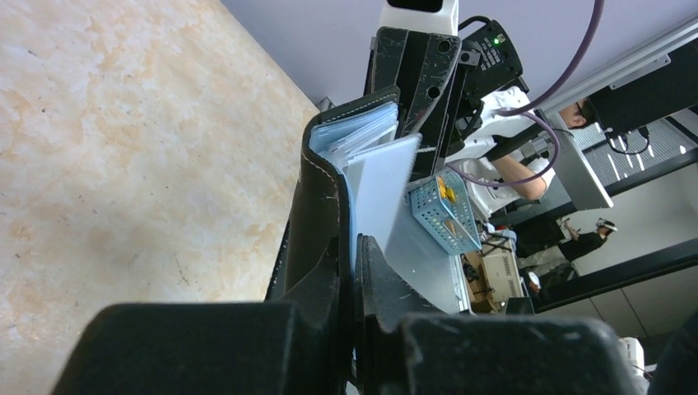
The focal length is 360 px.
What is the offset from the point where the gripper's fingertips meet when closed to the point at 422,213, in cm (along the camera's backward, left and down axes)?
(-71.5, -16.5, 1.9)

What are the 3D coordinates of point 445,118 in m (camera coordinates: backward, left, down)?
(-0.265, -0.068, -0.059)

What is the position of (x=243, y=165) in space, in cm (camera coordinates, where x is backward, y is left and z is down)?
(-46.5, 14.6, -4.2)

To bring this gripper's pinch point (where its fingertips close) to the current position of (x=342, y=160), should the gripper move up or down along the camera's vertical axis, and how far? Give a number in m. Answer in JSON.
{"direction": "up", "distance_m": 0.034}

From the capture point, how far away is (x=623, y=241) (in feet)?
12.765

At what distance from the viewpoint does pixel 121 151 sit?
0.334 m

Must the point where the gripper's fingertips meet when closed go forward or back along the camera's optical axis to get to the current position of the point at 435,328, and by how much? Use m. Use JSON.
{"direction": "back", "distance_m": 0.110}

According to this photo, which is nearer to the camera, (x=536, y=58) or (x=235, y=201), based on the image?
(x=235, y=201)

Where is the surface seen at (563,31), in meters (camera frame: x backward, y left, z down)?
(-0.666, -0.395, -0.314)

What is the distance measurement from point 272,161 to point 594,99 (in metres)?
0.783

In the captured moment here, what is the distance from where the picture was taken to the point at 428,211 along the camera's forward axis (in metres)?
0.858

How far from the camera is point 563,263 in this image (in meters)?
4.071

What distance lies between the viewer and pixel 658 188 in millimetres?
3905

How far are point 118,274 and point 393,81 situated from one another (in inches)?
10.29

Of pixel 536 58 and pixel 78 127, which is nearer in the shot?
pixel 78 127

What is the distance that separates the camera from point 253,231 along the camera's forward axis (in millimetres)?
426

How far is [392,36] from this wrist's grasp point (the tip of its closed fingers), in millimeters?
164

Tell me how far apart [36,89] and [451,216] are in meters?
0.759

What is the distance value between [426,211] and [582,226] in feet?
13.821

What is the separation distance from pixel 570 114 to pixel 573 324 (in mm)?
1050

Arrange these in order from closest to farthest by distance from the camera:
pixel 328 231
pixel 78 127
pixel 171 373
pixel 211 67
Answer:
pixel 171 373, pixel 328 231, pixel 78 127, pixel 211 67

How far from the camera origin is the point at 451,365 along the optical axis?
35 millimetres

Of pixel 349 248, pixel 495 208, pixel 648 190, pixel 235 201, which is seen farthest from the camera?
pixel 648 190

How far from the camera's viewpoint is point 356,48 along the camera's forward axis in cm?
71.5

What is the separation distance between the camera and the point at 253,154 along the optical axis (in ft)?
1.627

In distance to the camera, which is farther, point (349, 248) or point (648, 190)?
point (648, 190)

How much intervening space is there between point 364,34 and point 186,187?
487 mm
